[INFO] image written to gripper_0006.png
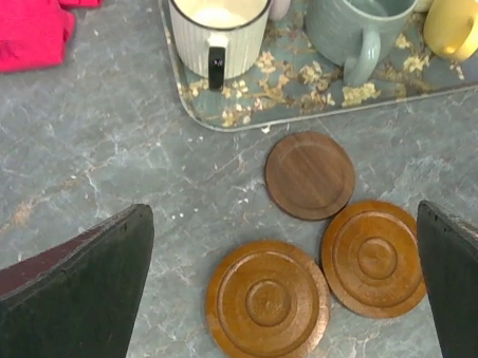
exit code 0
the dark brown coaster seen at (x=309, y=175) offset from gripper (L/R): 23 mm to the right
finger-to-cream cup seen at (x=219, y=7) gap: 333 mm
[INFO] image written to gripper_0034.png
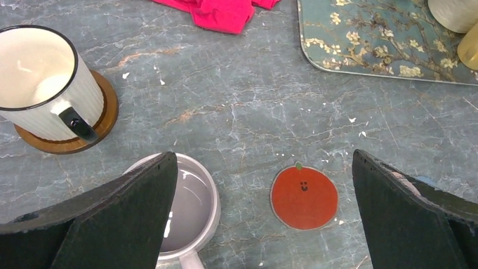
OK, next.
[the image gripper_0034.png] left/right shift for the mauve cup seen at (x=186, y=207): 89 mm to the left
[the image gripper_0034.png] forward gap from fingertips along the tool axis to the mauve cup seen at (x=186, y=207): 62 mm
